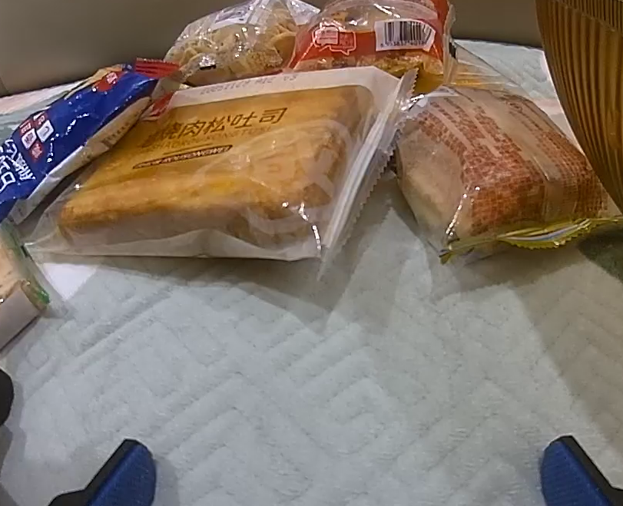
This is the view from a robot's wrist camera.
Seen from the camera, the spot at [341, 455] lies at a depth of 11.8 cm.
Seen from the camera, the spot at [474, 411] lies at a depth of 12.4 cm.
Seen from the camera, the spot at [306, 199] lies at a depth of 14.8 cm.
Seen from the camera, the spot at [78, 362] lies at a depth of 14.8 cm.
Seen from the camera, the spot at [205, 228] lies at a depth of 15.9 cm.
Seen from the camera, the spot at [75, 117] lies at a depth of 18.3 cm.
